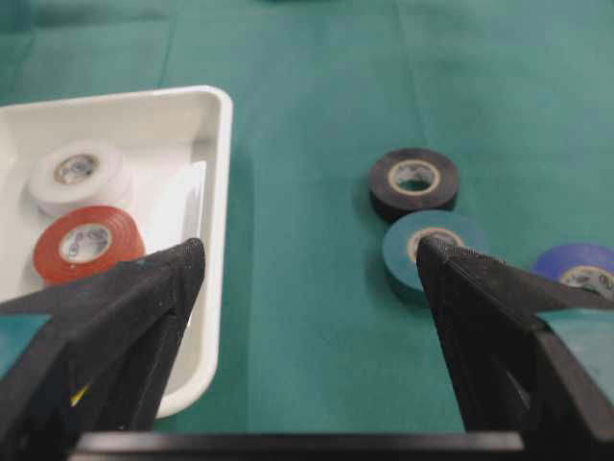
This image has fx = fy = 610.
Are the camera and the spot at (232, 300) separated by more than 20cm?
Answer:
yes
Taking the spot at (144, 360) as the closer one, how much farther is the spot at (264, 392)? (in cm)
Answer:
about 23.0cm
Say the depth of the spot at (39, 407). (in cm)
Answer:
about 8.9cm
is the spot at (17, 307) nearer to camera compared to the spot at (83, 175)
Answer:
yes
Need depth of the spot at (42, 375) from the camera. (in cm)
Answer:
about 8.9cm
